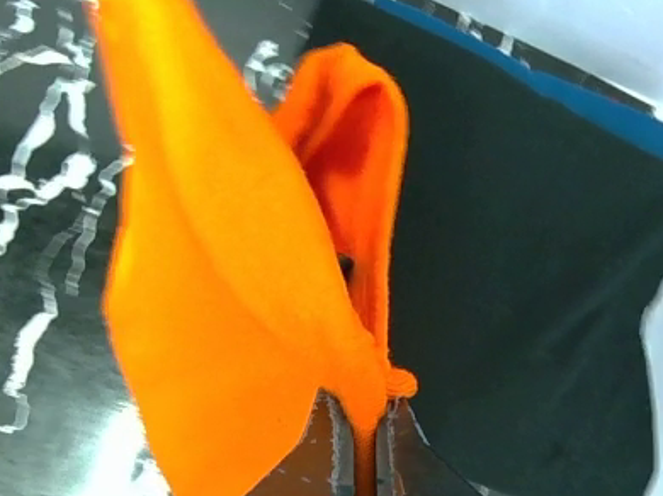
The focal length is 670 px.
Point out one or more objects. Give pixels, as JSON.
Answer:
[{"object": "orange t-shirt", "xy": [215, 291]}]

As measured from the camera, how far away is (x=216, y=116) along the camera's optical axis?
16.8cm

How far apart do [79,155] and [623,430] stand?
347 millimetres

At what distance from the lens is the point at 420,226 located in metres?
0.355

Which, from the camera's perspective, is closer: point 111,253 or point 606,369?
point 606,369

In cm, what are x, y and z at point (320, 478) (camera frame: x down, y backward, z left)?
(3.2, -9.0, 0.2)

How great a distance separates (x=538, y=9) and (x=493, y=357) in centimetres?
22.6

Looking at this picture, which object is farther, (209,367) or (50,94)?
(50,94)

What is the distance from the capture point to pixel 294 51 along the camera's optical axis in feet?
1.406

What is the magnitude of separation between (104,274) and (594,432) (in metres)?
0.291

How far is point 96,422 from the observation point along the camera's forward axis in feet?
1.236

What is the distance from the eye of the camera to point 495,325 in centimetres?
35.4

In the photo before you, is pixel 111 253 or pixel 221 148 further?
pixel 111 253

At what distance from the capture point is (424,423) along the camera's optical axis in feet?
1.111

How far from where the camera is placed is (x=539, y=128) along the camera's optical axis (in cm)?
37.1

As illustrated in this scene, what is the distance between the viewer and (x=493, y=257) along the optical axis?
1.181ft

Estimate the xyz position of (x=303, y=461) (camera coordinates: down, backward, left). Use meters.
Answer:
(0.032, -0.098, 0.004)
